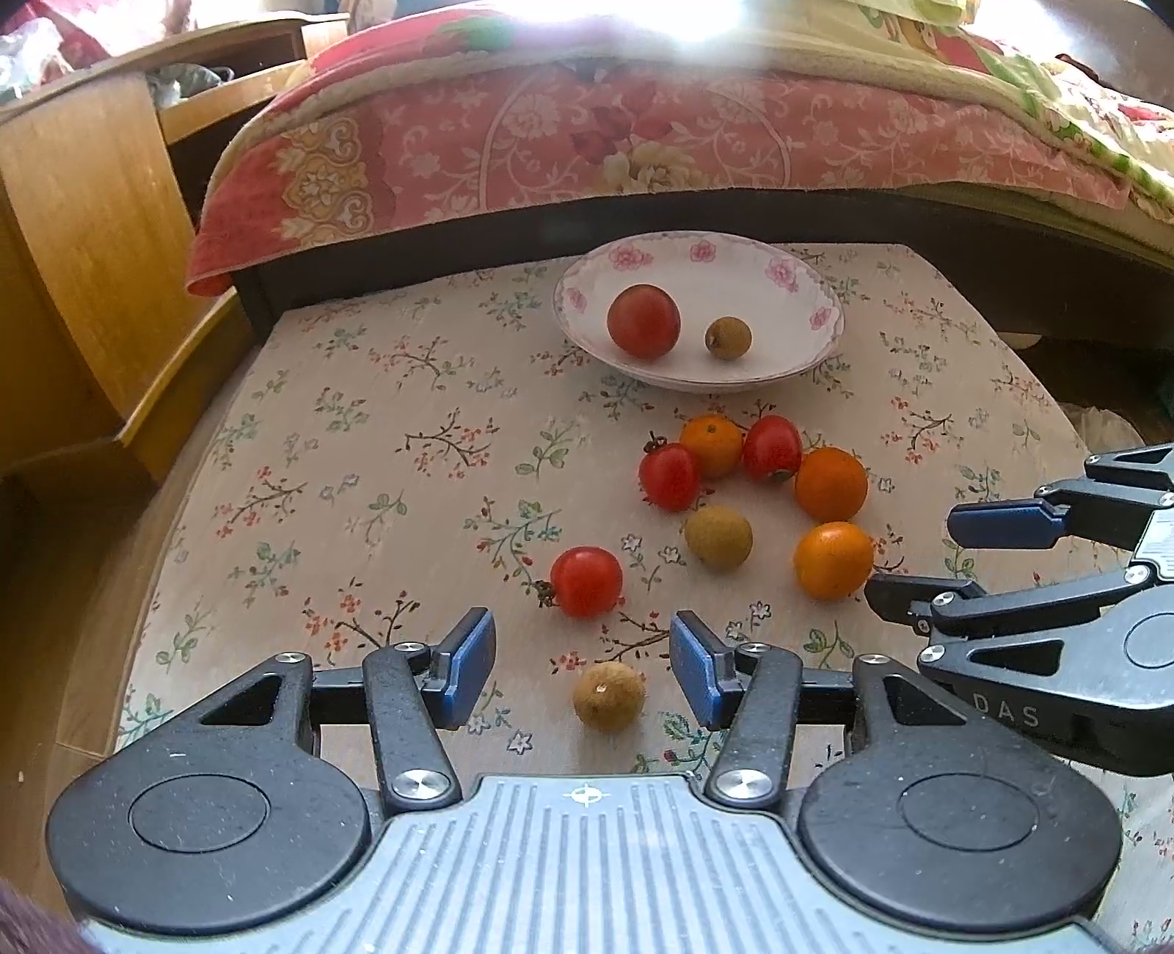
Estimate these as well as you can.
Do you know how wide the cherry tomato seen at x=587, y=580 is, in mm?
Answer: approximately 29 mm
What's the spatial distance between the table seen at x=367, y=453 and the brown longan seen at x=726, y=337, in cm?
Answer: approximately 21.6 cm
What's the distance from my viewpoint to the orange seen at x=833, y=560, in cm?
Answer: approximately 20.3 cm
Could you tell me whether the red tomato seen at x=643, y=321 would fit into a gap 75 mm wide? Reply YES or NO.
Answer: YES
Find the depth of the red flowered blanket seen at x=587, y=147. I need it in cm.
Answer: approximately 35.8 cm
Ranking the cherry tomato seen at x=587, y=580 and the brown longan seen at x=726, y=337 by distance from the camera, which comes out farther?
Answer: the brown longan
